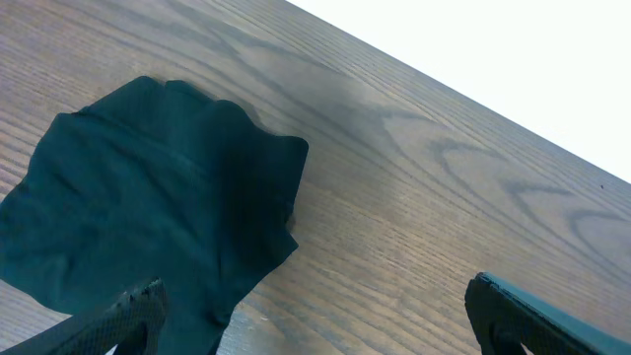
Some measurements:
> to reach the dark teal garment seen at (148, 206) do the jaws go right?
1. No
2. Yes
1
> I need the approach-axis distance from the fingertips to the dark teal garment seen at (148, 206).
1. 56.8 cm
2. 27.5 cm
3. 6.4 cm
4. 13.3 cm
4
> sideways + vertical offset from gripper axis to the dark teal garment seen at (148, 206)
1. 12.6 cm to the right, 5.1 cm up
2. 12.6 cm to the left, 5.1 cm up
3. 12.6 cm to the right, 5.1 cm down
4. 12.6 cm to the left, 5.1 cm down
4
